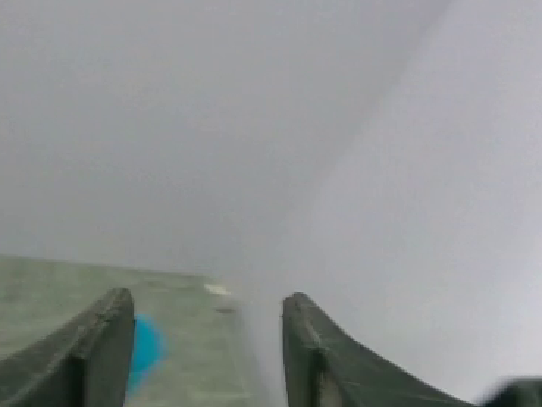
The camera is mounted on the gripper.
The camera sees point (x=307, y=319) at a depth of twelve centimetres.
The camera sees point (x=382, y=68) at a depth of seventy-four centimetres.
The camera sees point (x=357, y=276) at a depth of seventy-four centimetres.
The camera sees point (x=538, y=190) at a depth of fifty-seven centimetres.
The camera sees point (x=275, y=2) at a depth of sixty-three centimetres.
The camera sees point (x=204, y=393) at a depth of seventy-eight centimetres.
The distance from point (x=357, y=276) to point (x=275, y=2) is thirty-five centimetres.
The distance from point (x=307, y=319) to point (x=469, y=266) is fifty-four centimetres.
